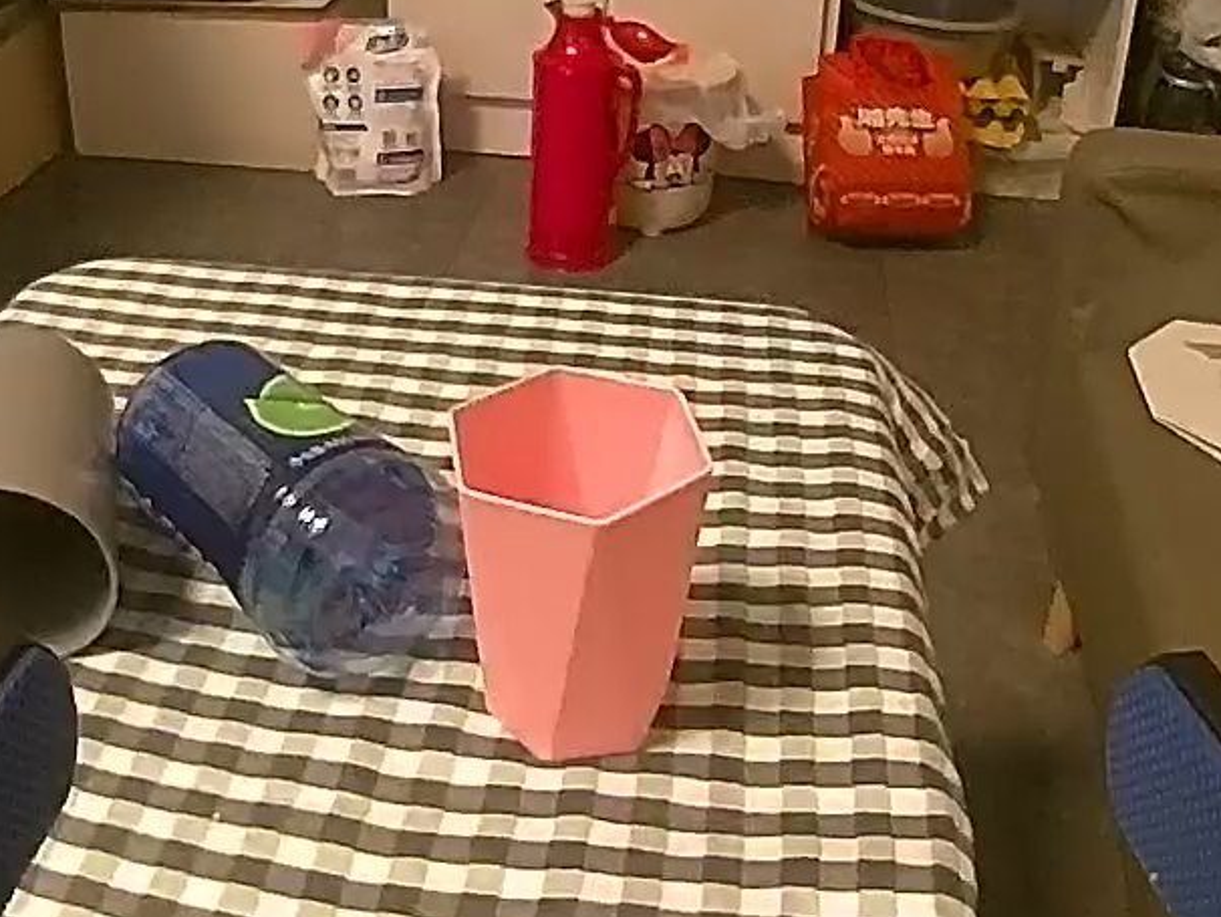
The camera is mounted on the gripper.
1. Someone behind the camera has a finger on the pink hexagonal cup. Should I tell them to slide it left or right to reach the grey cylindrical tumbler?
left
2. Would a hand coming straight in from the left edge of the frame pass the pink hexagonal cup's horizontal position before reaching the grey cylindrical tumbler's?
no
